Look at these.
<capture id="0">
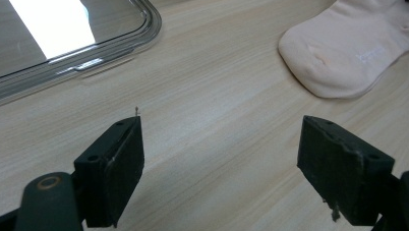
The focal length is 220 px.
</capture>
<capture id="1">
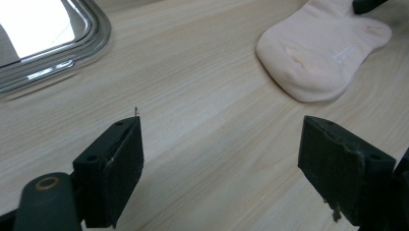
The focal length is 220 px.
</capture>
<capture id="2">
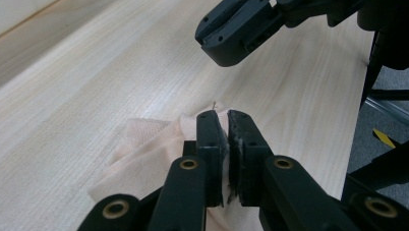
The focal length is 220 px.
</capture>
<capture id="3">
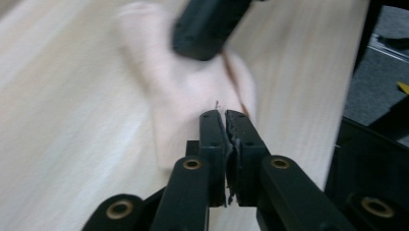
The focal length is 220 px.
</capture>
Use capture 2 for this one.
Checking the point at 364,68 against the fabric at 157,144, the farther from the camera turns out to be the point at 364,68.
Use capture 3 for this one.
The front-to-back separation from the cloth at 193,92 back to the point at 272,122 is 22 millimeters.
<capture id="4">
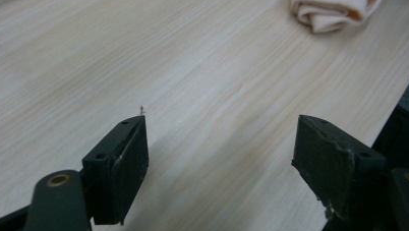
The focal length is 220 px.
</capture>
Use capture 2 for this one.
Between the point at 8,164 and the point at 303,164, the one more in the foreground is the point at 8,164.
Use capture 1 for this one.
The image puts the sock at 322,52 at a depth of 212 millimeters.
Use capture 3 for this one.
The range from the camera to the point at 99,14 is 153 millimeters.
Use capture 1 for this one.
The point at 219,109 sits 151 millimeters from the camera.
